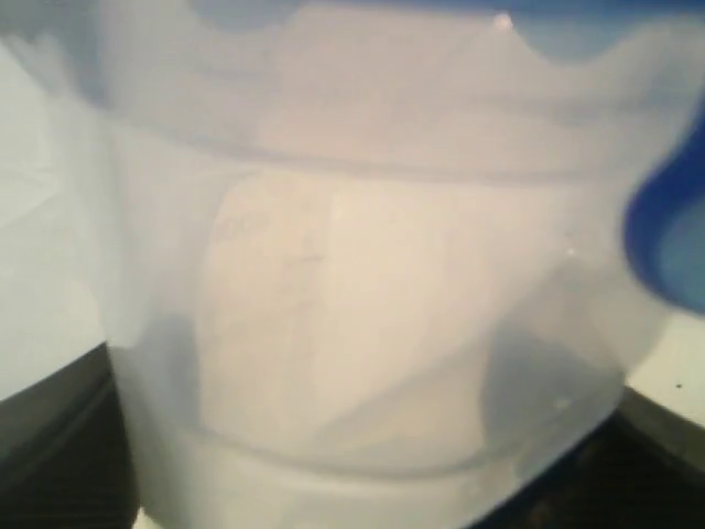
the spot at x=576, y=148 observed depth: 31.1 centimetres
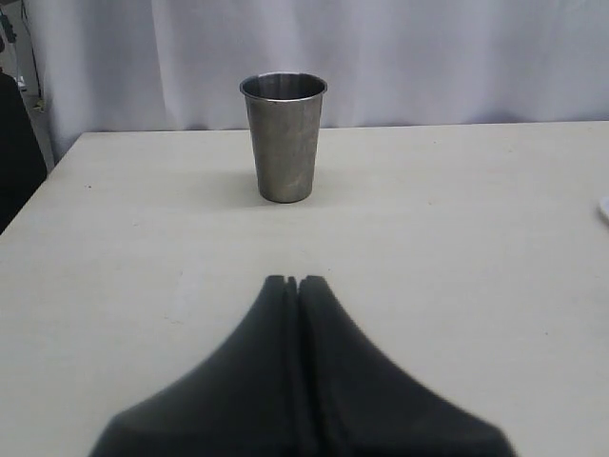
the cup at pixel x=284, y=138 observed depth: 47.1 centimetres
